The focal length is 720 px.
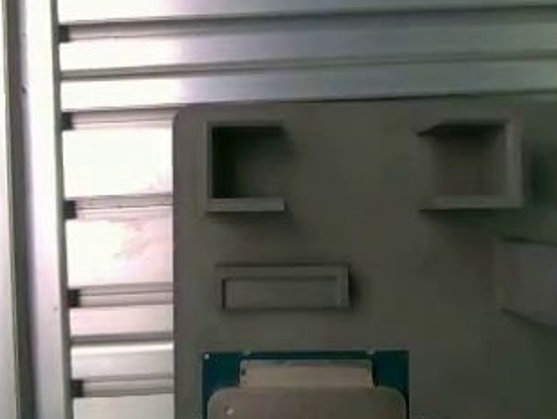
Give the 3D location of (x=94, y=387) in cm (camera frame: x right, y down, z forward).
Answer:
(-8.3, 7.9, 32.3)

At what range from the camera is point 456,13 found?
326 mm

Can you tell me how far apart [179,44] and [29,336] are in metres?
0.148

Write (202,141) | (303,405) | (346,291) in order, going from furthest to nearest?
(346,291) → (202,141) → (303,405)

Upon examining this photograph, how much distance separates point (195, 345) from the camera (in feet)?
1.032

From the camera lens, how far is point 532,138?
1.057 feet

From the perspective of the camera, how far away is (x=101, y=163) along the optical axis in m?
0.321

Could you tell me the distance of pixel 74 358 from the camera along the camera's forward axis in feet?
1.055

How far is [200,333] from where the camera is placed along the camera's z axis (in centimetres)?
31.5

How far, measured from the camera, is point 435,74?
32.6cm

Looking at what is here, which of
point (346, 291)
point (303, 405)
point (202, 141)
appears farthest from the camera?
point (346, 291)

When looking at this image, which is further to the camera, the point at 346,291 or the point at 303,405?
the point at 346,291

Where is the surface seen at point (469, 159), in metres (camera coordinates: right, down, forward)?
(0.084, -0.022, 0.317)

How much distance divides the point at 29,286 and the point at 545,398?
235 millimetres

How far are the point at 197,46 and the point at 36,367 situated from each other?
16.1 cm

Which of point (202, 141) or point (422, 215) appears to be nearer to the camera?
point (202, 141)

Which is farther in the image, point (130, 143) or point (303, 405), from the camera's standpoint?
point (130, 143)

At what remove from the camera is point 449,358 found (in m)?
0.321

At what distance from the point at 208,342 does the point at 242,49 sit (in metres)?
0.131

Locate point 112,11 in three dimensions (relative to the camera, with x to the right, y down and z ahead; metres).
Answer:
(-0.075, -0.090, 0.320)

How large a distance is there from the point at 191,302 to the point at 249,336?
0.029 m

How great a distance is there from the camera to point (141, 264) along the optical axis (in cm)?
32.2

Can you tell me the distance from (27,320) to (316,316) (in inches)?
5.09
